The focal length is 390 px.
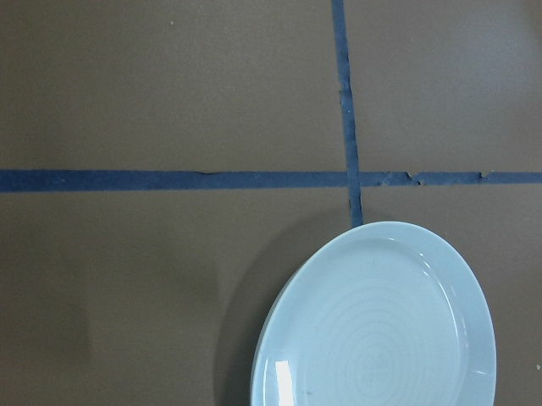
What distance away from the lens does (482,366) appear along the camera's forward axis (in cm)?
27.6

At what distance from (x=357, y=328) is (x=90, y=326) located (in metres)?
0.15

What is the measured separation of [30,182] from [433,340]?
0.26 m

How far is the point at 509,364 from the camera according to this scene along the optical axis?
1.016ft

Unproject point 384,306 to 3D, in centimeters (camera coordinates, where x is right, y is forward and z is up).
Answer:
(7.3, 25.2, -6.5)

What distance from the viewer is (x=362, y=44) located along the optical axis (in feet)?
0.87

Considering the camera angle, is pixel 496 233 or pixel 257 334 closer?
pixel 257 334

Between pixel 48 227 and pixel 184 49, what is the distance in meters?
0.11

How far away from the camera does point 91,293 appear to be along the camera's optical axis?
179 mm

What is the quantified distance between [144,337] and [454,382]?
0.22 m

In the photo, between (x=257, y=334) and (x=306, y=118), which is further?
(x=306, y=118)

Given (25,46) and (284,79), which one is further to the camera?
(284,79)

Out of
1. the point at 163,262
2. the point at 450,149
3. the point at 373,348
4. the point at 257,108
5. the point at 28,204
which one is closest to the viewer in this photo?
the point at 28,204

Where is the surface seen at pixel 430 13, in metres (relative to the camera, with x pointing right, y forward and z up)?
(0.121, 0.298, 0.146)

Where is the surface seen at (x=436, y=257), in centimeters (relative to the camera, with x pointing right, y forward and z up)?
(11.1, 26.4, -3.5)

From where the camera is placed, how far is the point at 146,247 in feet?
0.63

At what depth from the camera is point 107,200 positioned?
18.5 cm

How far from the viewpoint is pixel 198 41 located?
0.21 m

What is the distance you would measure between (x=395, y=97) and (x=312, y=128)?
0.248ft

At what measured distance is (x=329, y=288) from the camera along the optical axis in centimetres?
23.2

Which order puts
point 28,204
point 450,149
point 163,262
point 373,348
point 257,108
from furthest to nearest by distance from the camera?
1. point 450,149
2. point 373,348
3. point 257,108
4. point 163,262
5. point 28,204

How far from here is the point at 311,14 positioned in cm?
24.7

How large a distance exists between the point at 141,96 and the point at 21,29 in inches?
2.24
